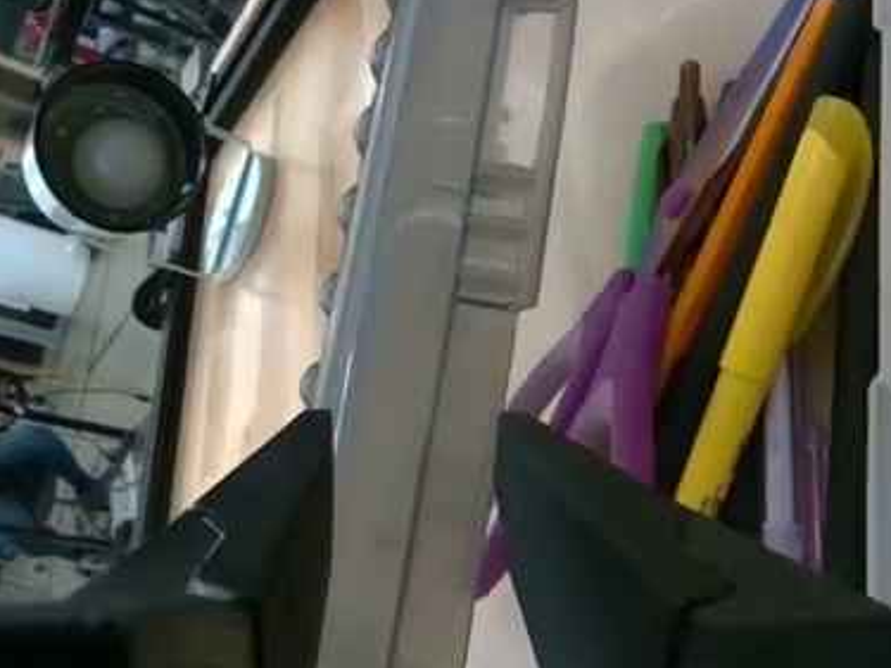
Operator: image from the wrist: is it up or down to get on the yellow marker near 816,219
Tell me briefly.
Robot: Up.
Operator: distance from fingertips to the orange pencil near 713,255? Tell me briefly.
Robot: 11.5 cm.
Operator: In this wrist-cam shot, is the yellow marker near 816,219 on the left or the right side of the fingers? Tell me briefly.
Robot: Confirmed: right.
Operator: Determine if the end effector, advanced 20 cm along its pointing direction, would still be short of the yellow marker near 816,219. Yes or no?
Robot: No
